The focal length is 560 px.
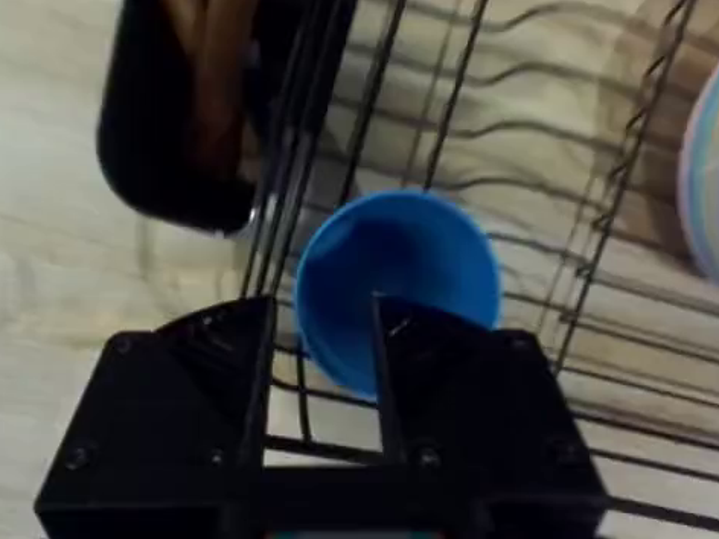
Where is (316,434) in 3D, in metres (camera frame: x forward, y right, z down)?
(0.340, -0.027, 0.101)

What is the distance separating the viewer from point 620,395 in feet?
1.221

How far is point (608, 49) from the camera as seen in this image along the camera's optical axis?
32.4 cm

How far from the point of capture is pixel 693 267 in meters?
0.362

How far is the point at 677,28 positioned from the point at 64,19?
318 millimetres

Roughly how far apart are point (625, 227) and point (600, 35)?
112 mm

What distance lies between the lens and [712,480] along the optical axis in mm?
382

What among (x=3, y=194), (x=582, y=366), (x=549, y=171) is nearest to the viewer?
(x=3, y=194)

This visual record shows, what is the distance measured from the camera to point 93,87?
27.8 centimetres

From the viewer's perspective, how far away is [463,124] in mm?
317

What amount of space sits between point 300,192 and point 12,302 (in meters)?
0.169

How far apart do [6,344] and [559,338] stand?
32.5 cm

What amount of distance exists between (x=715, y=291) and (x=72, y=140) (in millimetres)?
393

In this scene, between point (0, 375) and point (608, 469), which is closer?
point (0, 375)

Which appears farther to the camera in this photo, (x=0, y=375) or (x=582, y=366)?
(x=582, y=366)

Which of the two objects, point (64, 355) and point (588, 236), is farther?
point (588, 236)

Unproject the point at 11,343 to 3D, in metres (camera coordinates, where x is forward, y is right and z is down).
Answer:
(0.297, -0.194, 0.041)

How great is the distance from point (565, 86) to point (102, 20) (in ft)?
0.829

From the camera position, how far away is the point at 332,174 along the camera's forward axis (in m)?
0.308

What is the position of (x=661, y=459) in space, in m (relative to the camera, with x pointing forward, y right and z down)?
(0.388, 0.200, 0.126)

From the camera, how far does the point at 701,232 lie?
0.957ft

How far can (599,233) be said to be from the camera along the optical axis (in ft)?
1.136

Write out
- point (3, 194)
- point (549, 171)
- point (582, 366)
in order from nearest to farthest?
point (3, 194), point (549, 171), point (582, 366)
